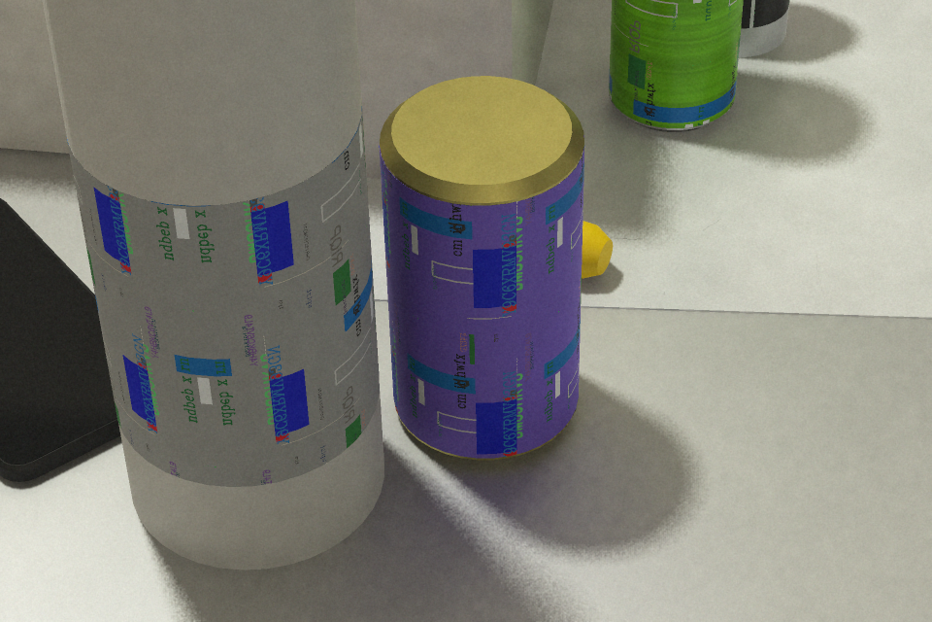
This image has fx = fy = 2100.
Seen from the camera, the can at (483, 264) lies at a depth of 66.6 cm.
Measured from the camera, pixel (631, 5) is 83.3 cm away.
As the crow flies, pixel (408, 442) to the can at (483, 264) is 9.8 cm.
For pixel (586, 228) versus pixel (534, 153), closer to the camera is pixel (534, 153).
Pixel (408, 442) has a depth from the camera of 73.8 cm.
